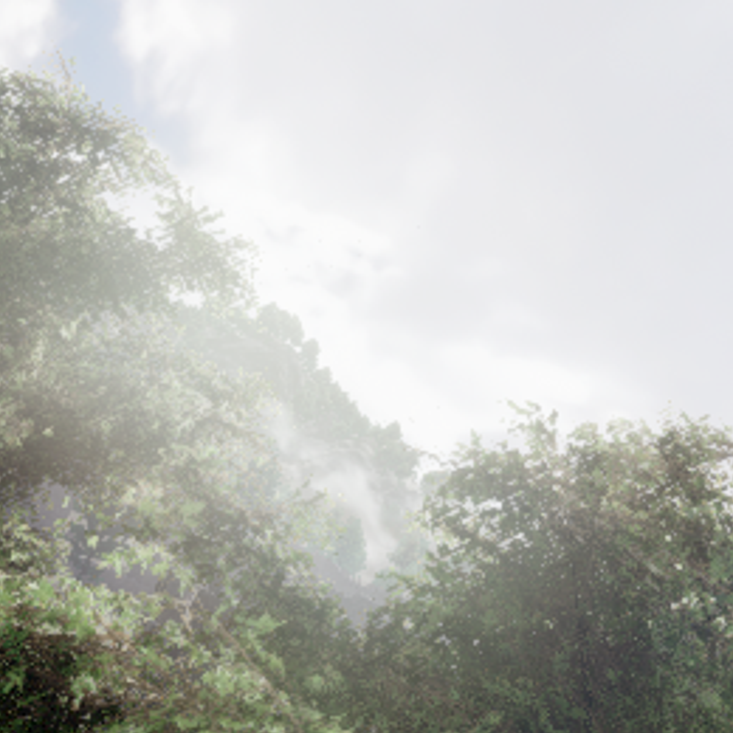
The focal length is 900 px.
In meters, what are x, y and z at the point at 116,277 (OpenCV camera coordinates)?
(-2.55, -0.92, 8.96)

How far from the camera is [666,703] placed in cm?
409

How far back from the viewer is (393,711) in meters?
3.61

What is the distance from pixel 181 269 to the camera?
30.6 feet

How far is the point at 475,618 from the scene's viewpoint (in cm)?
399

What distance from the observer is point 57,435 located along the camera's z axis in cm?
994

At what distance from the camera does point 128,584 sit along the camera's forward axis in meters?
44.9

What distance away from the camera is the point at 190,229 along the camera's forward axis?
8.90 metres

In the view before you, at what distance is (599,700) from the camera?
4.13m

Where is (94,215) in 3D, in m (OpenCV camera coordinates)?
(-2.97, -1.66, 9.52)

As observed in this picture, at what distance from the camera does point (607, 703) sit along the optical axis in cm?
412
